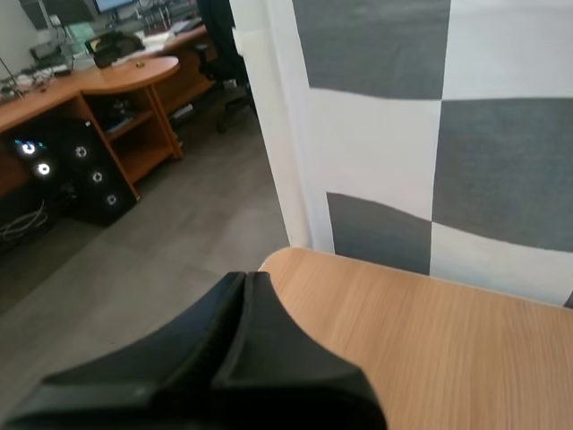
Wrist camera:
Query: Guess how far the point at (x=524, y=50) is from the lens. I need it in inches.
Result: Its depth is about 11.2 in.
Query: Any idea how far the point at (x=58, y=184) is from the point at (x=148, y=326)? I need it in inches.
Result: Roughly 50.8 in in a straight line.
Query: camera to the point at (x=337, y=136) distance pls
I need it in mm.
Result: 421 mm from the camera.
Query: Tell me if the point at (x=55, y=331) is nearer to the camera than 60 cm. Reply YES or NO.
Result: NO
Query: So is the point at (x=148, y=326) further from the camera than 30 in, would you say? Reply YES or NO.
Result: YES
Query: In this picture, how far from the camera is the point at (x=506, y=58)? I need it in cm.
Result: Roughly 29.3 cm from the viewpoint.
